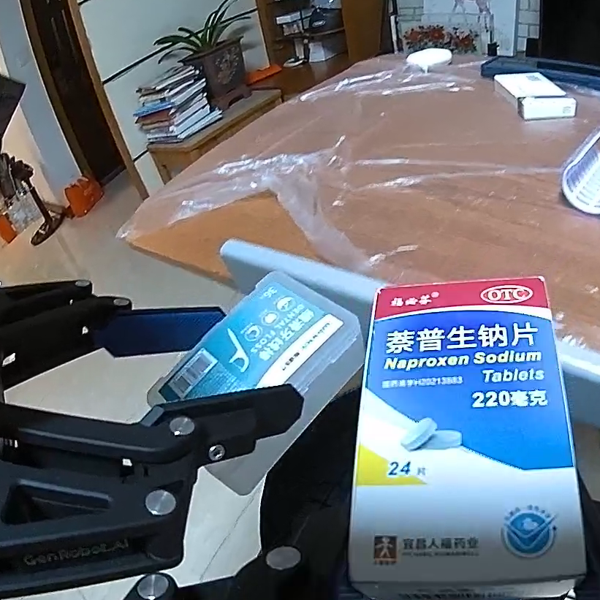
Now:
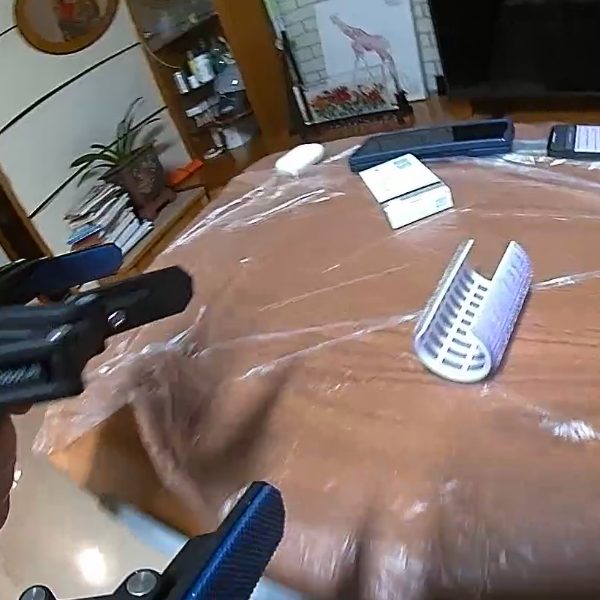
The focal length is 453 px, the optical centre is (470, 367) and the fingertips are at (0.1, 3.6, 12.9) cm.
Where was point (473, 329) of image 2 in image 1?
out of view
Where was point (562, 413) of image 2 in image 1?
out of view
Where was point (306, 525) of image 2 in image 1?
[453, 277]
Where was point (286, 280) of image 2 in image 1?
[426, 133]
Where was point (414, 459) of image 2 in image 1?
[550, 250]
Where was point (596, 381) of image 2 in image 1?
out of view
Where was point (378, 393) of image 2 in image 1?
[518, 209]
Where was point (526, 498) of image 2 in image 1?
out of view
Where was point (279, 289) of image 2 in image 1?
[420, 137]
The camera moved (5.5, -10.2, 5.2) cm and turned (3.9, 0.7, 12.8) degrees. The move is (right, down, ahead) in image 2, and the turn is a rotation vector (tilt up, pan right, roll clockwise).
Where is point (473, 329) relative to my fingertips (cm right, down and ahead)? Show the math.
Match in image 1: out of view, so can't triangulate
Estimated depth ~ 22.0 cm
Right of the camera = (x - centre x) * depth / focal length = (473 - 470) * 22.0 / 453 = 0.1 cm
Down from the camera = (y - centre y) * depth / focal length = (329 - 367) * 22.0 / 453 = -1.8 cm
From the fingertips = (right, down, depth) - fingertips = (0.1, -1.8, 22.0) - (0.1, 3.6, 12.9) = (0.0, -5.4, 9.1) cm
If I closed now, would that point be between the fingertips? no
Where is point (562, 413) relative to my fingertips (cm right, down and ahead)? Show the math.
Match in image 1: out of view, so can't triangulate
Estimated depth ~ 21.0 cm
Right of the camera = (x - centre x) * depth / focal length = (562 - 470) * 21.0 / 453 = 4.3 cm
Down from the camera = (y - centre y) * depth / focal length = (413 - 367) * 21.0 / 453 = 2.1 cm
From the fingertips = (right, down, depth) - fingertips = (4.3, 2.1, 21.0) - (0.1, 3.6, 12.9) = (4.2, -1.5, 8.1) cm
If I closed now, would that point be between the fingertips? no
